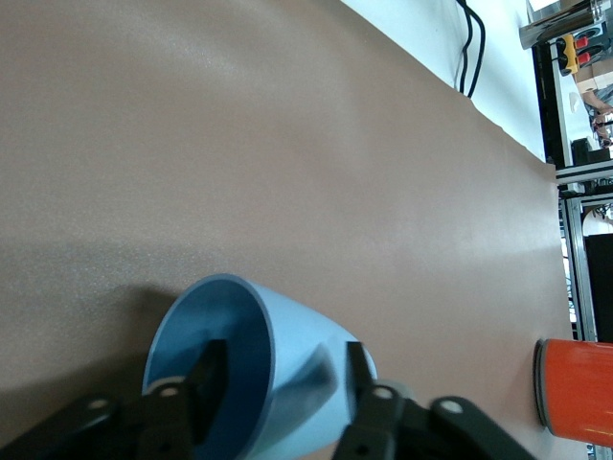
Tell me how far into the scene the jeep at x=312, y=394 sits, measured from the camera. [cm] Jeep not found.
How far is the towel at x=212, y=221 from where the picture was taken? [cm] Not found.
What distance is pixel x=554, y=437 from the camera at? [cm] 74.8 cm.
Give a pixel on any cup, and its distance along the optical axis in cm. x=307, y=362, 13.6 cm
